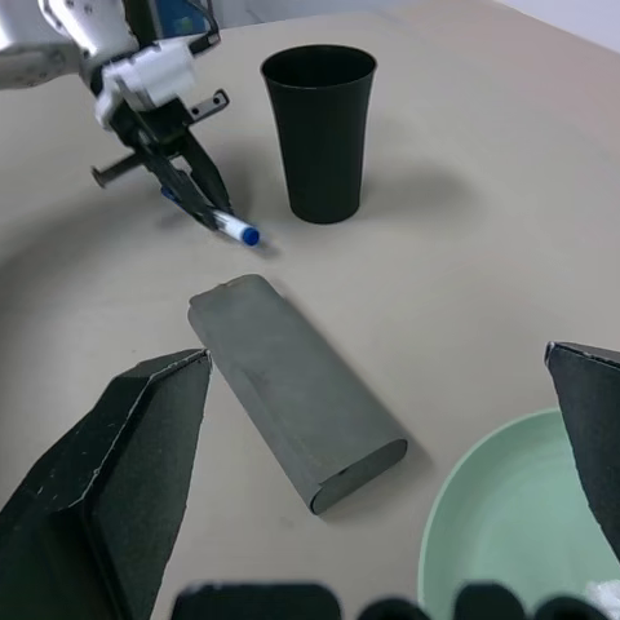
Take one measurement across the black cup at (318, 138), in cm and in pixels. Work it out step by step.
Real span ≈ 12.9 cm
Edges: (318, 45), (318, 222)
Apparent span = 222 - 45 = 177 px
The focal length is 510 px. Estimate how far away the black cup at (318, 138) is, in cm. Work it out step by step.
Depth = focal length · real span / apparent span = 510 · 12.9 / 177 = 37.2 cm
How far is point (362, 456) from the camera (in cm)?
23.5
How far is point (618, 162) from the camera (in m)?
0.445
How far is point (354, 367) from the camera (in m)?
0.299
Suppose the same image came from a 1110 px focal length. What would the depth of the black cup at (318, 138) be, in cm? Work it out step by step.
Depth = focal length · real span / apparent span = 1110 · 12.9 / 177 = 80.9 cm
